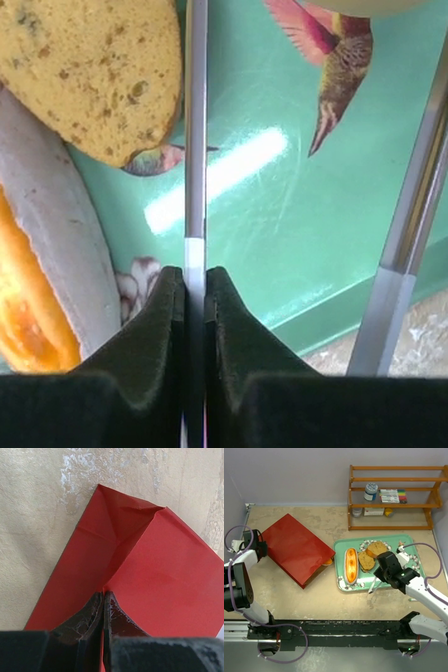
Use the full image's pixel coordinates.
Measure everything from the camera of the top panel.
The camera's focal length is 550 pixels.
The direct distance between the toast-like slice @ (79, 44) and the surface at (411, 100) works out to 4.8 in.
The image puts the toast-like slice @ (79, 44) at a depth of 8.0 in.
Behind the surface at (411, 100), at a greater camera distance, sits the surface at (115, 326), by 2.1 in.
